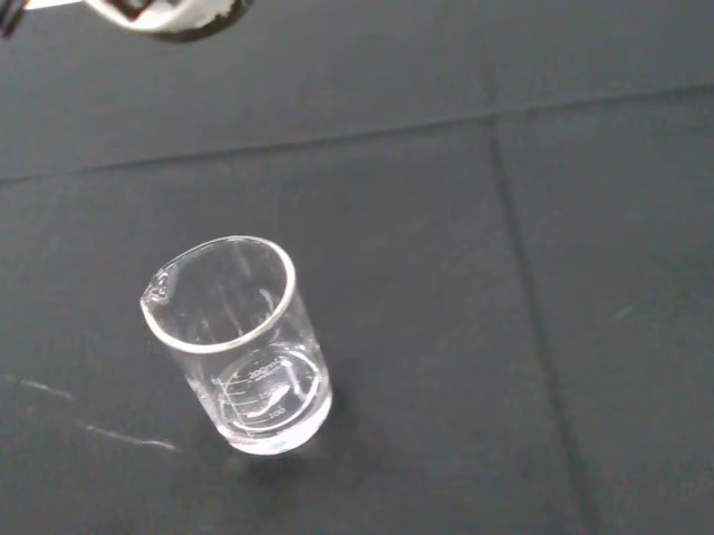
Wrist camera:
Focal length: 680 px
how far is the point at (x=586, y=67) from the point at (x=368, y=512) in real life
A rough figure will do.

Around 40 cm.

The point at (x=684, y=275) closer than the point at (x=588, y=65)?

Yes.

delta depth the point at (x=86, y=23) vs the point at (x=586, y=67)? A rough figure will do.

Around 21 cm.

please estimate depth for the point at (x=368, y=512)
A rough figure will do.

Around 32 cm.

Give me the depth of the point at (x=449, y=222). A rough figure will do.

Around 45 cm.

